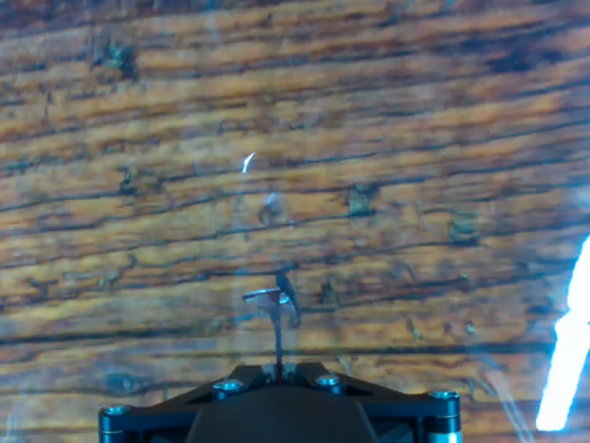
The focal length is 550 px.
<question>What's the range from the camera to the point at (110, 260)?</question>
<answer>386 millimeters</answer>
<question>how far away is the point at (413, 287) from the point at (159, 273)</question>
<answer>186 millimeters</answer>
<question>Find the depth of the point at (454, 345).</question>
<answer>442 millimeters</answer>
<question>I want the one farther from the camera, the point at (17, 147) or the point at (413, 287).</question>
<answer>the point at (413, 287)</answer>
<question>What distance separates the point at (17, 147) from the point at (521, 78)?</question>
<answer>314 millimeters</answer>
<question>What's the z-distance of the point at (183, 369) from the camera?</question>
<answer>434 millimeters</answer>
